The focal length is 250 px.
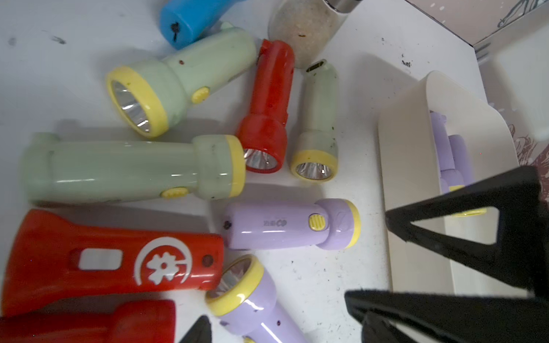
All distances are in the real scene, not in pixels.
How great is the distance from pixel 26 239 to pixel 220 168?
0.100 metres

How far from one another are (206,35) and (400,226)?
0.216m

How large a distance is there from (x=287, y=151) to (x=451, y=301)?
0.628ft

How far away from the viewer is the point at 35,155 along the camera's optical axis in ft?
0.446

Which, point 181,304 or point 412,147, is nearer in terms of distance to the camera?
point 181,304

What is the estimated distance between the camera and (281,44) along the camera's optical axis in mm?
244

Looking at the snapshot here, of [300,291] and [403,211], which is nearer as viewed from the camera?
[403,211]

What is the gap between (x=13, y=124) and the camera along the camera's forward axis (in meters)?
0.161

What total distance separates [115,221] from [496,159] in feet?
1.766

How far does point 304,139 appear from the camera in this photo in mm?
231

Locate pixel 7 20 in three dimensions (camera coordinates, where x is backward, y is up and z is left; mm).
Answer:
(-173, 91, 173)

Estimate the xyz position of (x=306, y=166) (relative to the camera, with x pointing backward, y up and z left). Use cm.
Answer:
(-24.7, 0.4, -3.3)

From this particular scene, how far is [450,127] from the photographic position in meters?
0.409

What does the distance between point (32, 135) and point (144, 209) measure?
0.253 feet

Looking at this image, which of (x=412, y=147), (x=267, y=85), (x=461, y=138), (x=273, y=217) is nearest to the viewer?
(x=273, y=217)

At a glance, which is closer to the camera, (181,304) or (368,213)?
(181,304)

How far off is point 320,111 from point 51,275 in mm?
222

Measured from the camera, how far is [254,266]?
0.169 meters

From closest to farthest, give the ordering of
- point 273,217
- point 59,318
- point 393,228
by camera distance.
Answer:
point 59,318, point 393,228, point 273,217

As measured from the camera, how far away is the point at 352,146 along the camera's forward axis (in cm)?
31.2

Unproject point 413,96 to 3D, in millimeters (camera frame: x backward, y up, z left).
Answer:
(-289, 82, -165)

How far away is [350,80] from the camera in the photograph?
0.341 meters

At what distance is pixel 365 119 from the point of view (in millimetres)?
337
